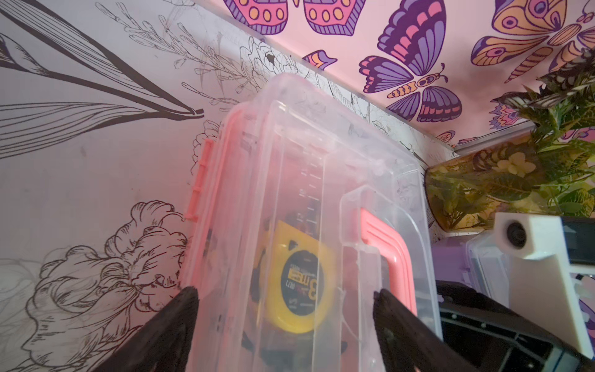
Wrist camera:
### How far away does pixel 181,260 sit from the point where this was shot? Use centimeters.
Approximately 16.9 centimeters.

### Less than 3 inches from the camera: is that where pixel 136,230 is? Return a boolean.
False

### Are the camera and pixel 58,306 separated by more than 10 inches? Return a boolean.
False

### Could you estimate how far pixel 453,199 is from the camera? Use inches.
Approximately 16.5 inches.

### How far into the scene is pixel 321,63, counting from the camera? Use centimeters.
Approximately 36.0 centimeters.

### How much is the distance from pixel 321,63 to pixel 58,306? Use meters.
Approximately 0.404 meters.

